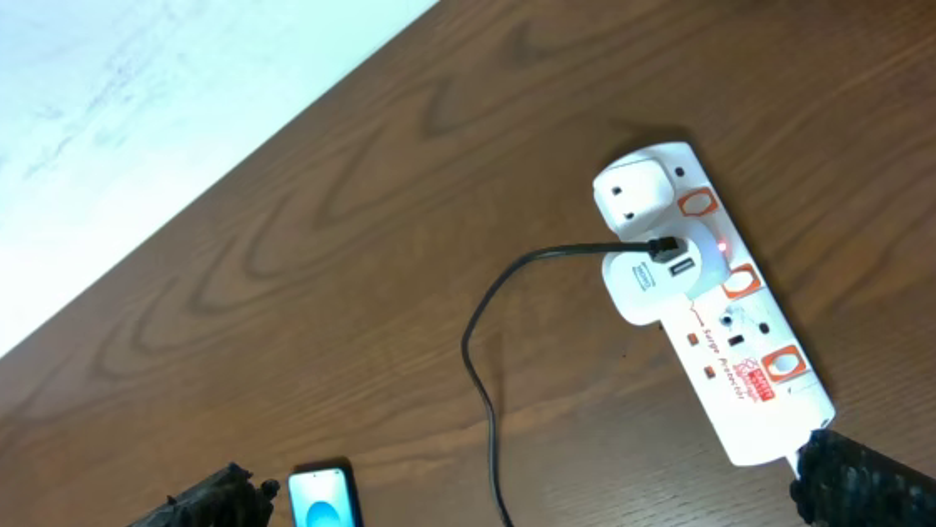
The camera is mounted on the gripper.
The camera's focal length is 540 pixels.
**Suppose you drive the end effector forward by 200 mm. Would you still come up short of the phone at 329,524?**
yes

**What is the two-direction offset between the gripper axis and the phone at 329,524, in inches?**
You'd move 6.3 in left and 12.3 in down.

